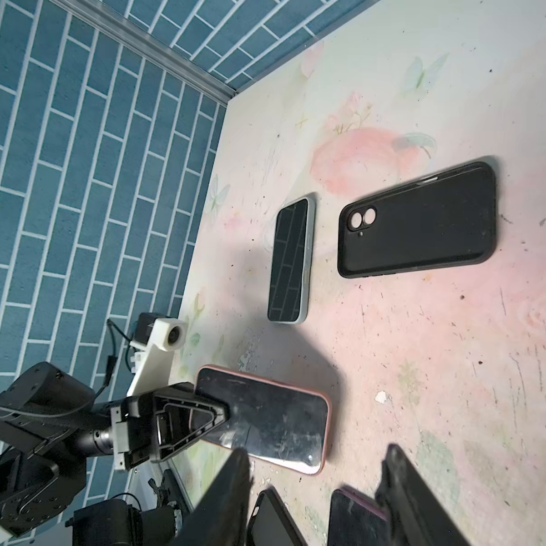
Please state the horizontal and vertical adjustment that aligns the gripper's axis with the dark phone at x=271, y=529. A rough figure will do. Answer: left 4 cm and down 29 cm
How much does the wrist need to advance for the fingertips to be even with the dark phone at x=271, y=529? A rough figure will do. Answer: 13 cm
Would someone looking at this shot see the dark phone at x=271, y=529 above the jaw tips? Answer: no
